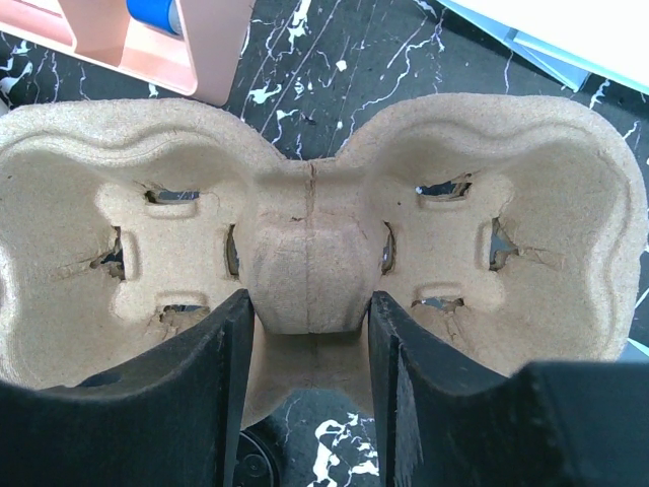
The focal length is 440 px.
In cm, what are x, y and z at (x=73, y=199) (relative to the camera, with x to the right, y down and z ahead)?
(-8.6, -1.5, 15.1)

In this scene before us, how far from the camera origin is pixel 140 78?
28.7 cm

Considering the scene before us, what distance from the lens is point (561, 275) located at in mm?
146

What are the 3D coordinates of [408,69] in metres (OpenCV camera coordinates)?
(0.051, -0.105, 0.265)

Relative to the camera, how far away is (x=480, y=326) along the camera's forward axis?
164 millimetres

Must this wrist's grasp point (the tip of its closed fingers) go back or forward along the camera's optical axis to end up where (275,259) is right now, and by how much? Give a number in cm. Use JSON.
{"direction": "back", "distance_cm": 2.2}

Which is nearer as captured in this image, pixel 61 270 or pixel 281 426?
pixel 61 270

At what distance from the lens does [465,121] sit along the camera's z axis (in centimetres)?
12.4

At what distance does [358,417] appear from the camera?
0.307m

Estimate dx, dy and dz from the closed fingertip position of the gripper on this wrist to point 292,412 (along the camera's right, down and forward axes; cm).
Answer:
(-1.8, 10.3, 16.8)

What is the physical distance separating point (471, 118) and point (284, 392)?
0.340ft

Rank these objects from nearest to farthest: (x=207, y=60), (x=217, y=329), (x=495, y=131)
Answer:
(x=217, y=329)
(x=495, y=131)
(x=207, y=60)

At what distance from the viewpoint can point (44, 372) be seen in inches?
5.83

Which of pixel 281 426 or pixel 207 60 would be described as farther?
pixel 281 426

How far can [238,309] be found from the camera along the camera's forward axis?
12.3 centimetres

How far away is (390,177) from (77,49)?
22.8cm

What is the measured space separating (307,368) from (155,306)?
6.8cm

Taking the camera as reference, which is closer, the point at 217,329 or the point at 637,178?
the point at 217,329

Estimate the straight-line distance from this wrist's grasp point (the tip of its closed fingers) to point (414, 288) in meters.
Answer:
0.043

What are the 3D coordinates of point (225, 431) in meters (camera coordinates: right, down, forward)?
(-0.021, 0.040, 0.094)

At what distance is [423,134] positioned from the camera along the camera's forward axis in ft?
0.409

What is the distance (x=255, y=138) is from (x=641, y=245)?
12.3 cm

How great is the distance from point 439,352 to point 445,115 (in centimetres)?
6.8

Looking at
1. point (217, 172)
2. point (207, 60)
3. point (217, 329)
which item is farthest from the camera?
point (207, 60)

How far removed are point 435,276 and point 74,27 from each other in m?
0.251

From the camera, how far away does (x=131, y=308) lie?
0.563ft

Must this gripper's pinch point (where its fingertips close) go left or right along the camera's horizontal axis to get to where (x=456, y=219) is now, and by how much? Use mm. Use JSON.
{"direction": "right", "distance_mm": 54}
